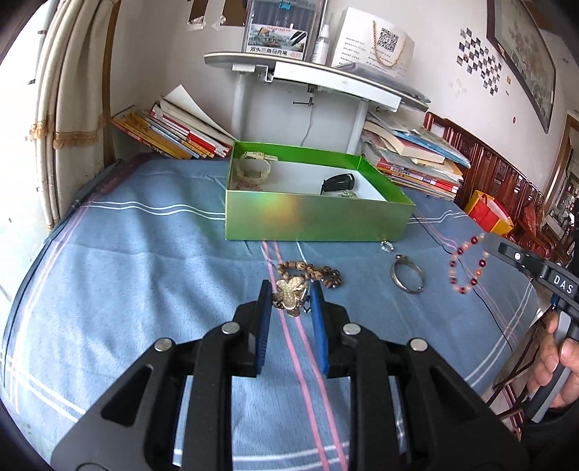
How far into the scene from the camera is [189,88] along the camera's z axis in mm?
473

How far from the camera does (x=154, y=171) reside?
15.28 inches

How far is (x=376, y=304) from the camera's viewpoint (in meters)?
0.234

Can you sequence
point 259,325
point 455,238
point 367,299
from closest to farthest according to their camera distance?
point 259,325 → point 367,299 → point 455,238

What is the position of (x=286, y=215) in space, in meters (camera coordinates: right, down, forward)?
(-0.003, -0.018, 0.269)

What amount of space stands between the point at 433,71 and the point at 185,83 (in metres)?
0.842

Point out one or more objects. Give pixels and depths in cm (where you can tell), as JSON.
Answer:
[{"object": "silver bangle", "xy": [407, 277]}, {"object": "small silver ring", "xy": [386, 246]}, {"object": "grey shelf", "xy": [315, 78], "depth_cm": 29.7}, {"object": "green box", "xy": [315, 217], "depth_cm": 28.0}, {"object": "gold butterfly brooch", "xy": [290, 292], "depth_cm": 11.6}, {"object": "cream bangle", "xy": [253, 170]}]

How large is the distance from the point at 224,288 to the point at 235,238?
0.078 metres

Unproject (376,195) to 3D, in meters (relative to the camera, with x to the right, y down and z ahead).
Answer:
(0.167, -0.066, 0.401)

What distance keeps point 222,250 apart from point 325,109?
1.772 feet

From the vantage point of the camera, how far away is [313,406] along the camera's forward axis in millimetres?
137

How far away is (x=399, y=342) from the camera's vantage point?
0.640 feet

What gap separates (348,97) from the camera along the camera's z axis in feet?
1.854

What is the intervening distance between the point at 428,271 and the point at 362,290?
139 mm

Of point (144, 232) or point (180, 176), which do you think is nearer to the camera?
point (144, 232)

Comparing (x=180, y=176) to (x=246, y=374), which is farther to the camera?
(x=180, y=176)

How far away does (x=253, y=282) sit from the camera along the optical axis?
23.6cm

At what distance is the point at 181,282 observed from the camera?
0.700 feet
